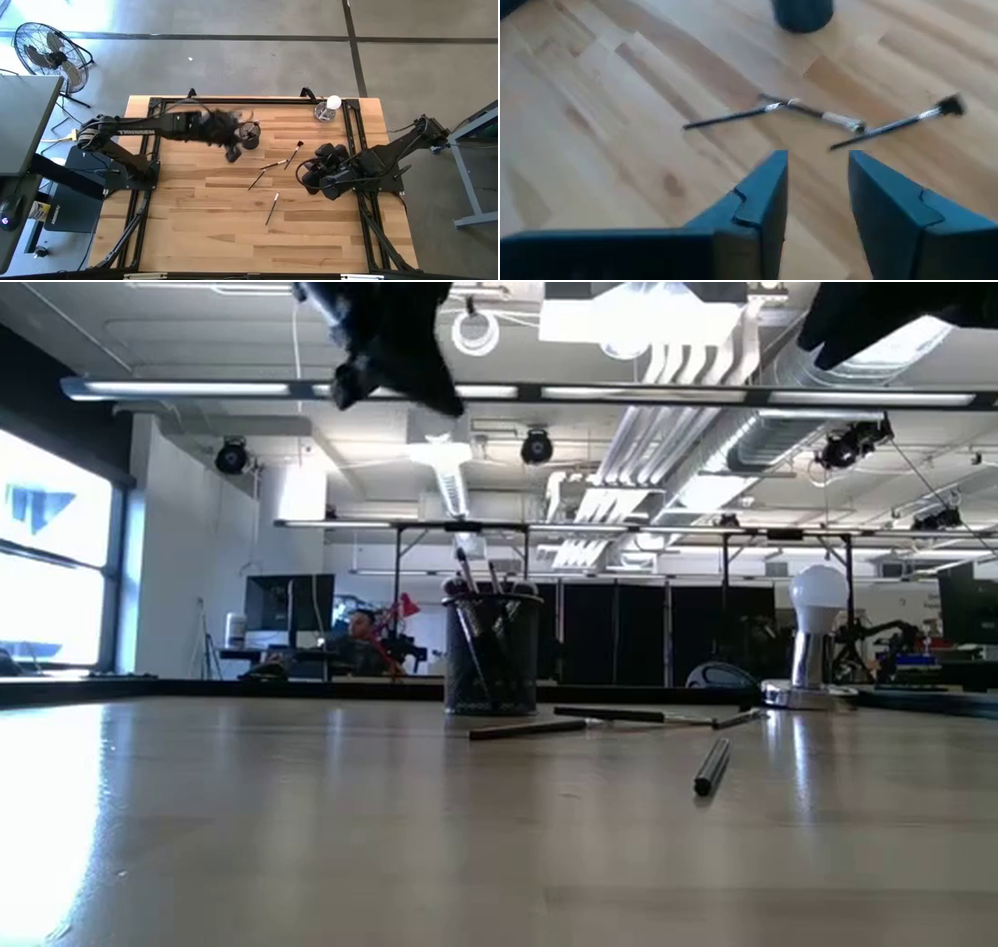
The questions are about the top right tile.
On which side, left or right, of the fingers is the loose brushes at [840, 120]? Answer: right
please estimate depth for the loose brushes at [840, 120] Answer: ~353 mm
